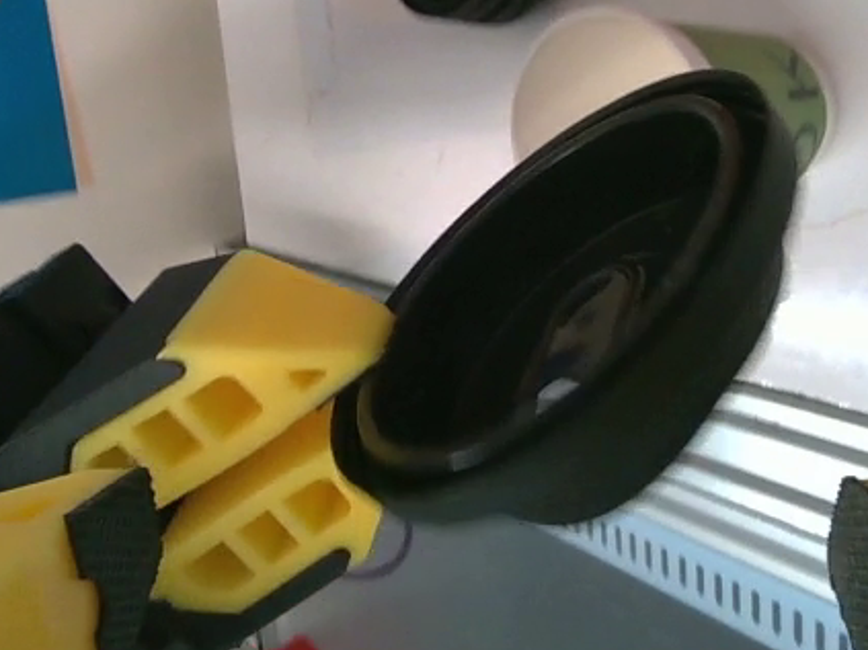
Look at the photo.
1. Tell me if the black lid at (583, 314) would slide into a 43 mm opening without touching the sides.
No
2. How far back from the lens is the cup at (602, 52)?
277 mm
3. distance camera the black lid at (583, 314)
143 mm
